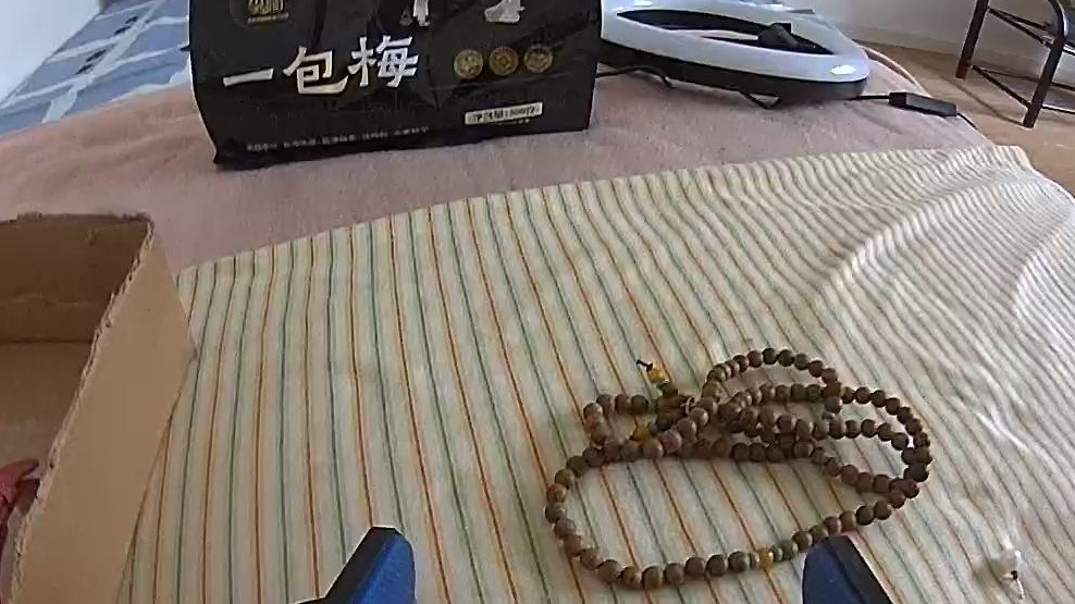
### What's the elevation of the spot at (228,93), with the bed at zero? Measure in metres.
0.05

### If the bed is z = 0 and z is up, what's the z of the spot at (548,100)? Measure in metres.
0.02

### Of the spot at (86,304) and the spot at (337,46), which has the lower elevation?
spot at (86,304)

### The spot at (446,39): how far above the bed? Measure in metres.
0.06

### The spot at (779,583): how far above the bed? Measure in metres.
0.00

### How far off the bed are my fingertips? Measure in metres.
0.06

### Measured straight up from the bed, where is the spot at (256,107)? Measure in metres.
0.03

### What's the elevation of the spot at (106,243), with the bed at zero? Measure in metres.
0.05

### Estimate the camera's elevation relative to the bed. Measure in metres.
0.18

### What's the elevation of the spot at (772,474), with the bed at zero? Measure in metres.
0.00

